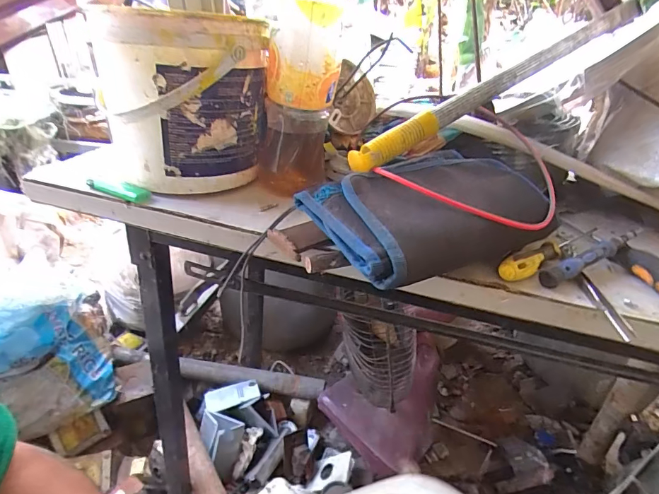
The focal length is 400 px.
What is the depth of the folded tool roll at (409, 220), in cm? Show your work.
Endpoints: (332, 243), (536, 187)
Physical size ≈ 21.1 cm
Size in the image = √((536 - 332)² + (243 - 187)²) = 212 px
Distance = focal length · physical size / size in the image = 400 · 21.1 / 212 = 39.8 cm
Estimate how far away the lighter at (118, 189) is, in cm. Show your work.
Endpoints: (87, 179), (149, 199)
Physical size ≈ 7.6 cm
Size in the image = √((149 - 87)² + (199 - 179)²) = 65 px
Distance = focal length · physical size / size in the image = 400 · 7.6 / 65 = 46.8 cm
